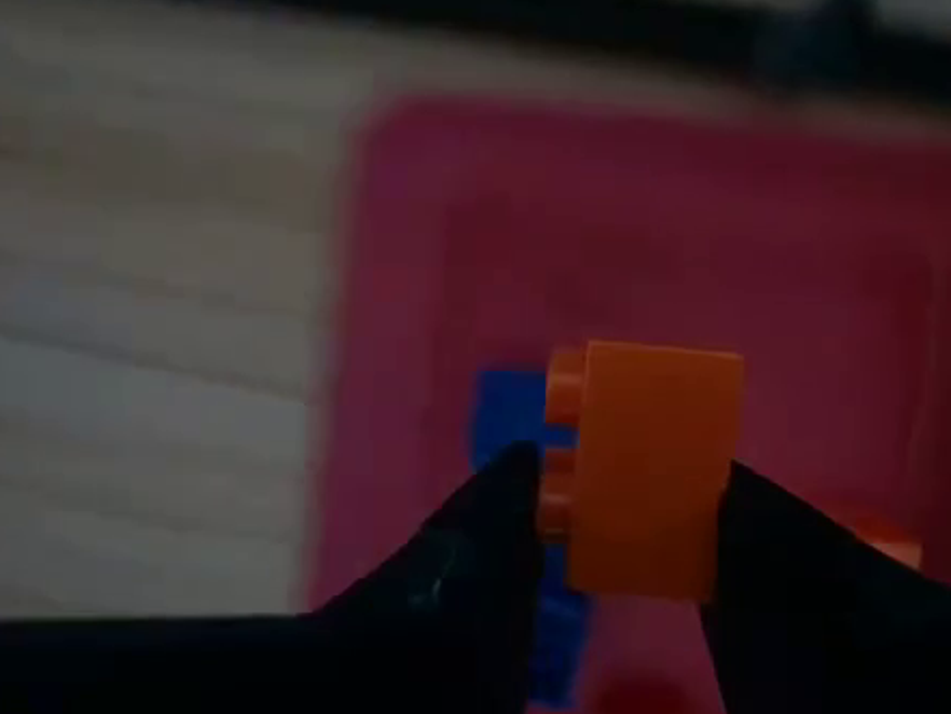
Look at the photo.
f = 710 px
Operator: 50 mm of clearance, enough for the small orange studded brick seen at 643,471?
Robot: yes
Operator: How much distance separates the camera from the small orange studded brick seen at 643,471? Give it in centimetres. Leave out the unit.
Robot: 9
